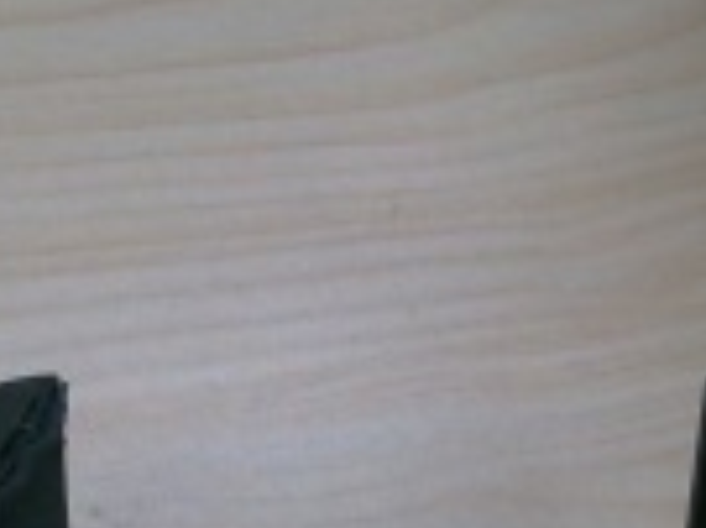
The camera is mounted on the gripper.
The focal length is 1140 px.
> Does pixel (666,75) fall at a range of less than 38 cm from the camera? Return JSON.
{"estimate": true}
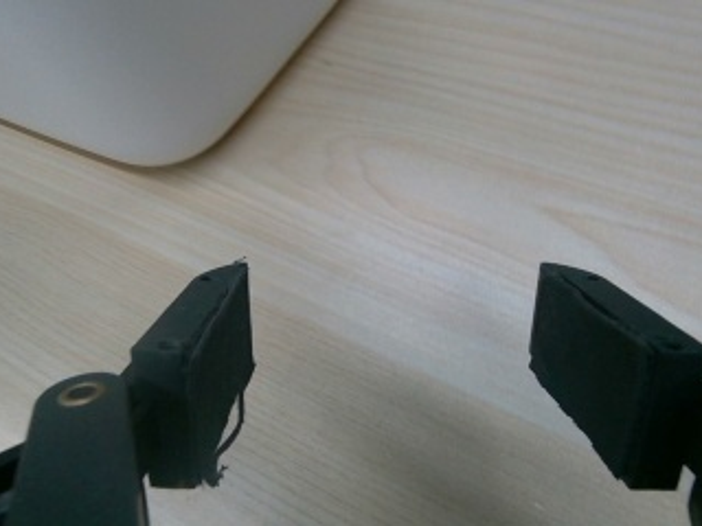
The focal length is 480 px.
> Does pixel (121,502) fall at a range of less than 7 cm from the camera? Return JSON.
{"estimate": true}
